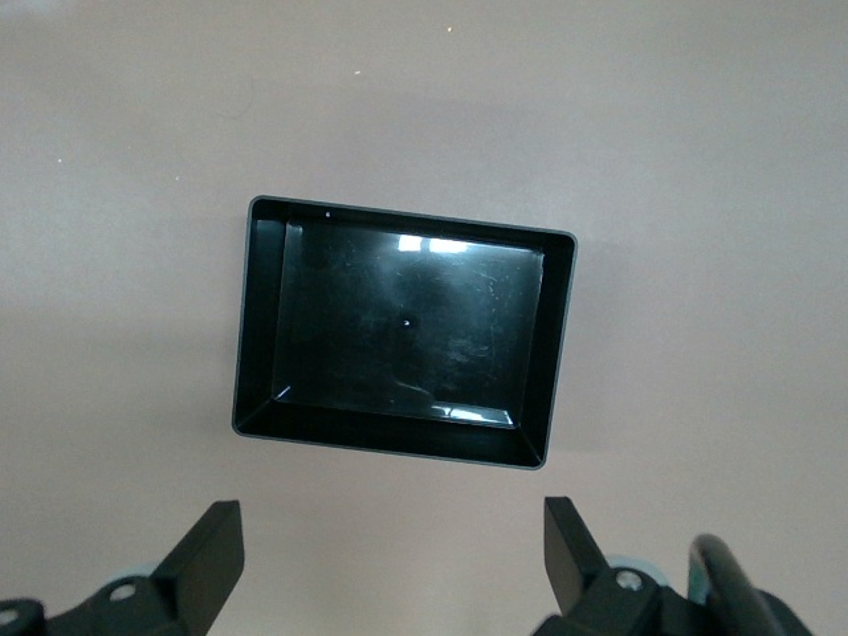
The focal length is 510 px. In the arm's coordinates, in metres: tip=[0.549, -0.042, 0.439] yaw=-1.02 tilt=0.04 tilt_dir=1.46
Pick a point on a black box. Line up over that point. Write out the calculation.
Black box: pixel (259, 318)
Spot straight below the gripper: (426, 338)
Offset right in the picture ≈ -0.175 m
Offset up in the picture ≈ 0.029 m
Picture right, in the arm's axes = (cos(yaw), sin(yaw)) = (cos(-1.02), sin(-1.02)) = (0.523, -0.852)
Picture up, in the arm's axes = (-sin(yaw), cos(yaw)) = (0.852, 0.523)
Move = offset right × picture right + offset up × picture up = -0.175 × (0.523, -0.852) + 0.029 × (0.852, 0.523) = (-0.067, 0.164) m
Goal = tip + move = (0.549, -0.042) + (-0.067, 0.164) = (0.482, 0.122) m
Length of the move = √((-0.067)² + 0.164²) = 0.177 m
Lined up before the move (within 0.02 m)? 0.177 ≥ 0.02, so no
